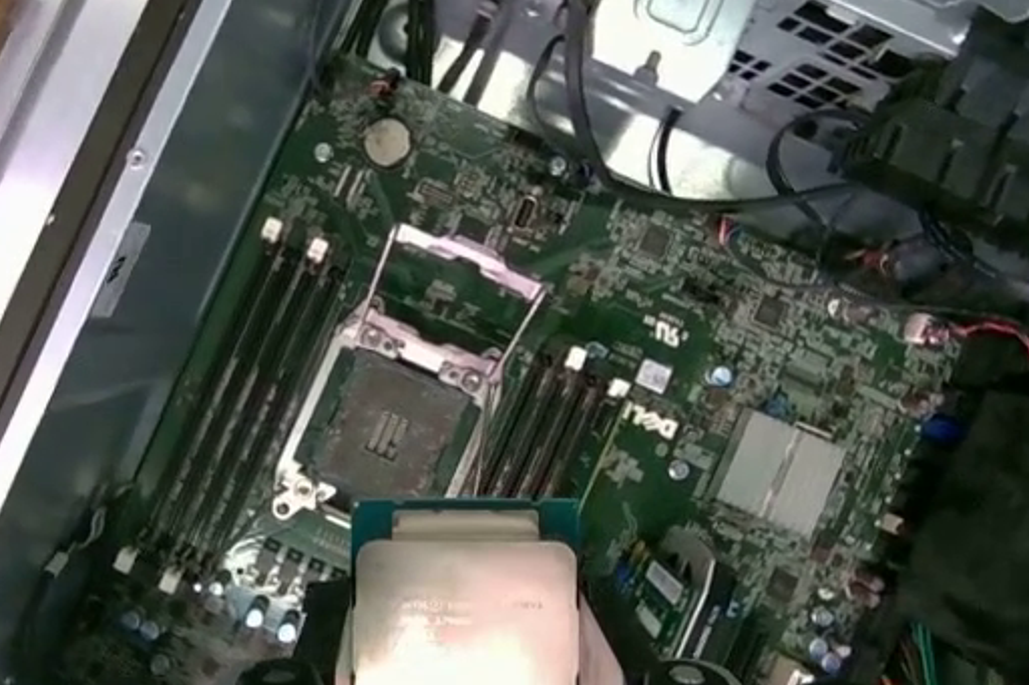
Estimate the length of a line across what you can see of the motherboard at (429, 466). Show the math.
Actual span ≈ 30.8 cm
Opposite edges: (187, 364), (851, 645)
Span in pixels = √((851 - 187)² + (645 - 364)²) = 721 px
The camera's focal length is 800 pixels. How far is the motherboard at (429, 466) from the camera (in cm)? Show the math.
Distance = focal length × actual span / span in pixels = 800 × 30.8 / 721 = 34.2 cm
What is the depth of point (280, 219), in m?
0.34
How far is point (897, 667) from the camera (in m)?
0.32
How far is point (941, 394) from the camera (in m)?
0.34
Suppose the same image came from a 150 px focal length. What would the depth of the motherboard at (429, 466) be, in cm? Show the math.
Distance = focal length × actual span / span in pixels = 150 × 30.8 / 721 = 6.4 cm
